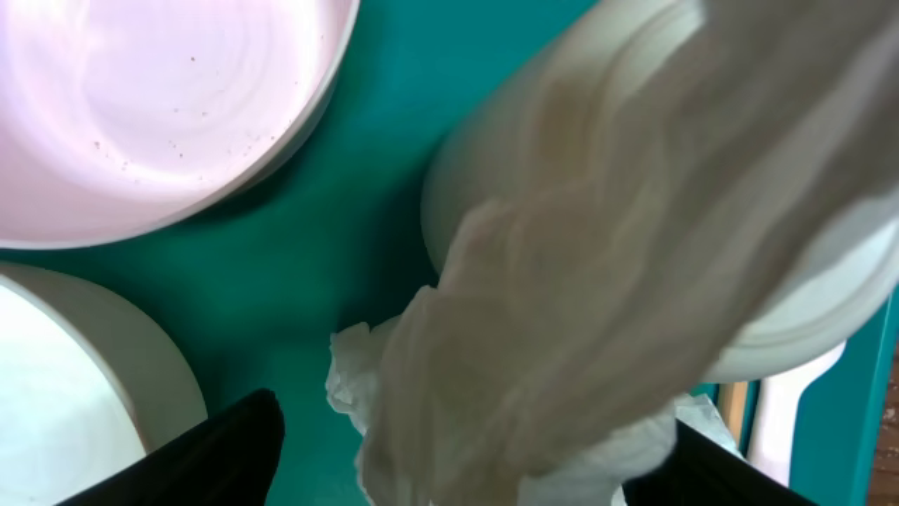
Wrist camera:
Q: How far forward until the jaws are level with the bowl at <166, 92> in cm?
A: approximately 6.3 centimetres
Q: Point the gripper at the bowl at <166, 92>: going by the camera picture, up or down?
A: up
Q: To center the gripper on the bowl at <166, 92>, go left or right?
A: left
